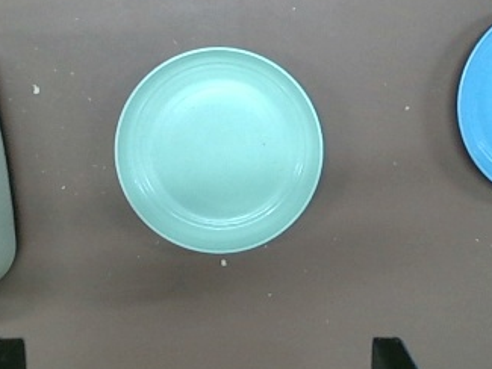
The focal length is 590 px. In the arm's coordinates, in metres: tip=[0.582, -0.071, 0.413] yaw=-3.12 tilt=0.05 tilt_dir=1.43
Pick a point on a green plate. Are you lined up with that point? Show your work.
Green plate: at (218, 136)
Where the gripper would land: (230, 136)
Offset right in the picture ≈ -0.012 m
Offset up in the picture ≈ 0.000 m
Picture right, in the arm's axes = (cos(yaw), sin(yaw)) = (cos(-3.12), sin(-3.12)) = (-1.000, -0.022)
Picture up, in the arm's axes = (-sin(yaw), cos(yaw)) = (0.022, -1.000)
Move = offset right * picture right + offset up * picture up = -0.012 * (-1.000, -0.022) + 0.000 * (0.022, -1.000) = (0.012, 0.000) m
New position = tip + move = (0.582, -0.071) + (0.012, 0.000) = (0.594, -0.071) m
Length of the move = sqrt(0.012^2 + 0.000^2) = 0.012 m
Lined up (within 0.02 m)? 0.012 < 0.02, so yes
